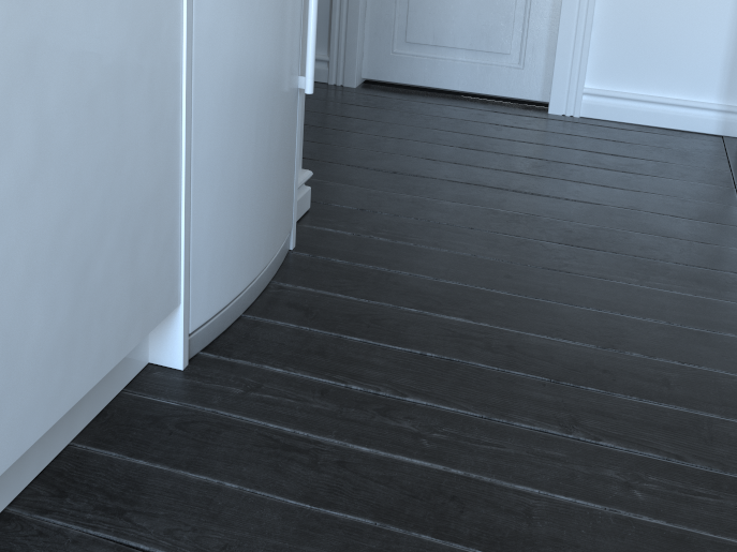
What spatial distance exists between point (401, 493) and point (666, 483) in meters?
0.45

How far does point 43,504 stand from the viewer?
4.95ft

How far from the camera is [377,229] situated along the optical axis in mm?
2546

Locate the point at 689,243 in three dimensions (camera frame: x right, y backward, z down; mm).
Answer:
(867, -2606, -90)

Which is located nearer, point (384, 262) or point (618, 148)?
point (384, 262)

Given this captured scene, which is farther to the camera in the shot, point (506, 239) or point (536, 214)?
point (536, 214)

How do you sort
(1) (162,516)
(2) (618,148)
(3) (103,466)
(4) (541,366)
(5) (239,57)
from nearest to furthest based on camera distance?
(1) (162,516)
(3) (103,466)
(5) (239,57)
(4) (541,366)
(2) (618,148)

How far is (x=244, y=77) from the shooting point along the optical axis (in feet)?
5.95

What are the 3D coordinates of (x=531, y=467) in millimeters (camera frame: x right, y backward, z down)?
(273, -1679, 316)

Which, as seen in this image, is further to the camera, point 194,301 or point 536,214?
point 536,214

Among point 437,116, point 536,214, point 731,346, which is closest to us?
point 731,346

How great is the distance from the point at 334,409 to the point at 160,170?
1.78 feet

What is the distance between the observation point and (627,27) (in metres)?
3.51

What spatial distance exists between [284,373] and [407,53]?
2.27m

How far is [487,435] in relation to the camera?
1.75 metres

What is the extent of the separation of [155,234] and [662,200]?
178 cm

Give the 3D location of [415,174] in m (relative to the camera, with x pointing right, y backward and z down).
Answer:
(0.15, -2.96, -0.32)

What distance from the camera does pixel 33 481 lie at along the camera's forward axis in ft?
5.10

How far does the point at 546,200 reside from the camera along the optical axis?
2.83m

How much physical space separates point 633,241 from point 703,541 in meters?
1.17

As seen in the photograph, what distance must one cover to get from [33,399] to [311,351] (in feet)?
2.27

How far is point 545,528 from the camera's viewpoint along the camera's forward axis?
155 cm

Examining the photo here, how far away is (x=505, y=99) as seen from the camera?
3.95 metres
